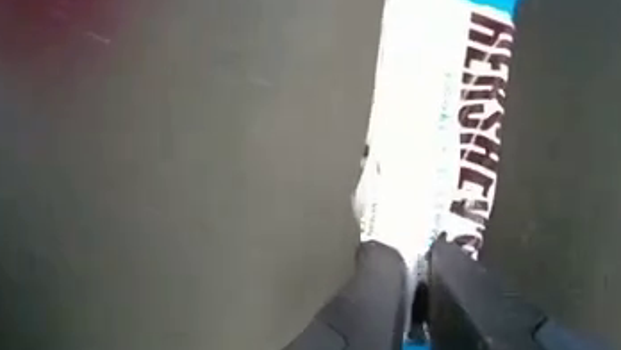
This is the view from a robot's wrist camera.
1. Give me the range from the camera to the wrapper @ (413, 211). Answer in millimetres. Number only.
105
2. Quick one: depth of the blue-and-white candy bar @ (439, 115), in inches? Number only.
4.2
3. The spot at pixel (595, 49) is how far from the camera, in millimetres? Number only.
192
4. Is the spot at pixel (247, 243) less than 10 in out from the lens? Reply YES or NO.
YES
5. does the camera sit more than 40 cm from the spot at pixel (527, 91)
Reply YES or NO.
NO
